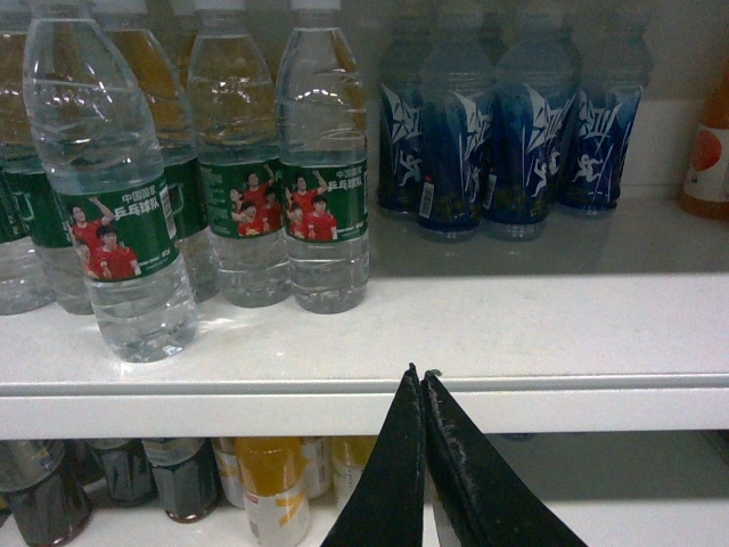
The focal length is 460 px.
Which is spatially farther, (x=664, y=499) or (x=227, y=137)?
(x=664, y=499)

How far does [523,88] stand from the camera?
404mm

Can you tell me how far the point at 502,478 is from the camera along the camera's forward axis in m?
0.067

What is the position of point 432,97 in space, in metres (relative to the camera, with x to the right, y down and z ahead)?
(0.055, -0.173, 0.417)

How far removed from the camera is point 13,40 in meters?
0.284

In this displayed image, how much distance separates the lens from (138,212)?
26.3 cm

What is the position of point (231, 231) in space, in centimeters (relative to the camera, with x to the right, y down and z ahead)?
(-10.4, -3.9, 33.2)

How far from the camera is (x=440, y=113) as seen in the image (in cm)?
41.9

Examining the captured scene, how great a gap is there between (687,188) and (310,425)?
520 millimetres

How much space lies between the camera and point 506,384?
11.60 inches

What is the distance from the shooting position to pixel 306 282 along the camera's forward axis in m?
0.352

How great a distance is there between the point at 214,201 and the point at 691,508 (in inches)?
24.93

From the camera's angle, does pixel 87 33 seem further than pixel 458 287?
No

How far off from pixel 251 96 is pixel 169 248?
0.378 feet

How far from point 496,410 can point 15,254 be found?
14.67 inches

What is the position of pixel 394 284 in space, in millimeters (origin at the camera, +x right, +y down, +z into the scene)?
(19, -1, 401)

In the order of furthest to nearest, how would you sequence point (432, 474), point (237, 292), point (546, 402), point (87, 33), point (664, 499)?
point (664, 499) → point (237, 292) → point (546, 402) → point (87, 33) → point (432, 474)

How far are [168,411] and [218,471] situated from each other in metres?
0.257

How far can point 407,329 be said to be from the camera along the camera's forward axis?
342mm

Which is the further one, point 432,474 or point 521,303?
point 521,303

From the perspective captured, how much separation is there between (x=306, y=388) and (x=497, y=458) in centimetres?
23.7

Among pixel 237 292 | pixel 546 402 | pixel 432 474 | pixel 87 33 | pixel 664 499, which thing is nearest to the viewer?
pixel 432 474

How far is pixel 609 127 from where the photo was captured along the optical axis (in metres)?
0.473
